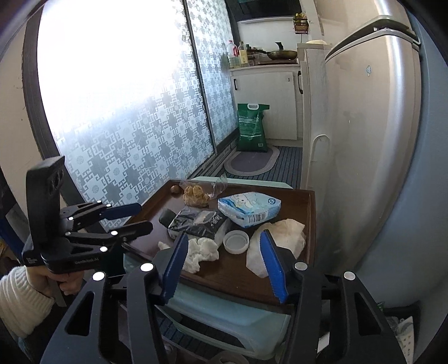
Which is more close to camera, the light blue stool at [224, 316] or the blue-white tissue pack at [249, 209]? It's the light blue stool.
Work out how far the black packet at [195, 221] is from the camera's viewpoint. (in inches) Around 8 inches.
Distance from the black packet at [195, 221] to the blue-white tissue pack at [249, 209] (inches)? roughly 3 inches
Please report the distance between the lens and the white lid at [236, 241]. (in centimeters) Approximately 20 centimeters.
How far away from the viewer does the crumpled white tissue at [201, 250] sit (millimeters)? Depth: 178 millimeters.
